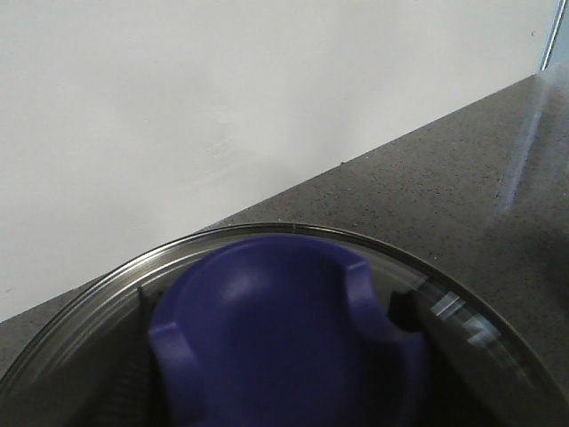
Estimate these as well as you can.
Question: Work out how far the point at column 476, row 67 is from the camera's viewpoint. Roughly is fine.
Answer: 55 cm

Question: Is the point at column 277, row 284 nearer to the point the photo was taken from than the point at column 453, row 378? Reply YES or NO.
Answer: NO

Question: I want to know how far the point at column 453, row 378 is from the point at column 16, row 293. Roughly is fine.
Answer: 35 cm

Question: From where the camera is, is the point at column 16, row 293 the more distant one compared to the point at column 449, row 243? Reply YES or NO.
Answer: NO

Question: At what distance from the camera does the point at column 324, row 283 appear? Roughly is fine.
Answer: 11 cm

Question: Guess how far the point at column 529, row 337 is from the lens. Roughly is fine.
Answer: 32 cm

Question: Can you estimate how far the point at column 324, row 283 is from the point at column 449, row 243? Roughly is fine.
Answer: 31 cm

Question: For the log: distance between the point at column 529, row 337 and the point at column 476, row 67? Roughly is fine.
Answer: 35 cm

